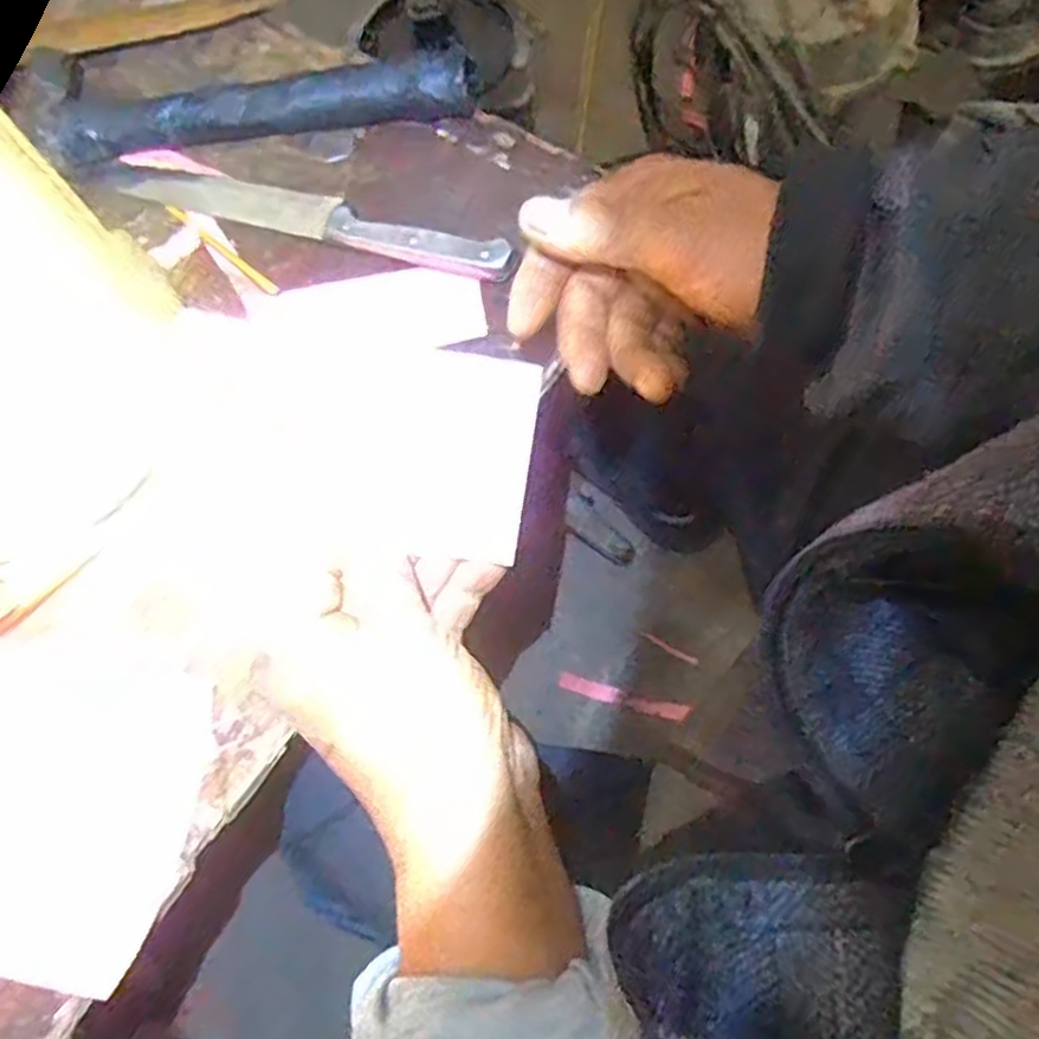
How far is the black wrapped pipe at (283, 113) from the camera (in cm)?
51.1
